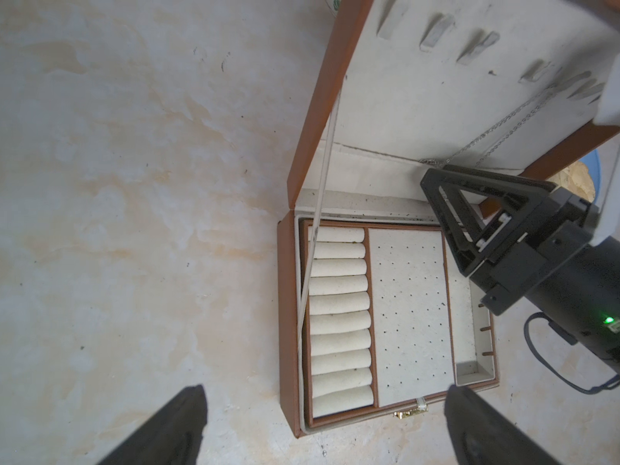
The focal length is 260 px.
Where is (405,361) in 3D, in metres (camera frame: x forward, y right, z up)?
(0.222, 0.084, -0.107)

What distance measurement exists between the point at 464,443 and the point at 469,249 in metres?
0.125

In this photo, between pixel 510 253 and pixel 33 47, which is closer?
pixel 510 253

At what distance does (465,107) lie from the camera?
156 millimetres

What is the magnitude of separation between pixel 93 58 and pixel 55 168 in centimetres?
10.1

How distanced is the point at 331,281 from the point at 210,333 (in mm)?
124

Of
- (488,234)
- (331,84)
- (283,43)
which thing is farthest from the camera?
(283,43)

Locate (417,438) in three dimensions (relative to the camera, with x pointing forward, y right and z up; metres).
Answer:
(0.288, 0.126, -0.225)

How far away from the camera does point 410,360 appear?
0.736ft

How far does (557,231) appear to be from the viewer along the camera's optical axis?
12.6 centimetres

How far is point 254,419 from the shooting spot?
0.240 meters

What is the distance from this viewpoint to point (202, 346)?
23.6 centimetres

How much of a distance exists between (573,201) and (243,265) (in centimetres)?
25.1

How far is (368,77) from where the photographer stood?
134 millimetres

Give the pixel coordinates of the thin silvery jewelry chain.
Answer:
[509,128]

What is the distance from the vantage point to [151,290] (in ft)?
0.760

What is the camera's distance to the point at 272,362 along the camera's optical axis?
0.254 meters

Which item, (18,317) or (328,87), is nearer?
(328,87)
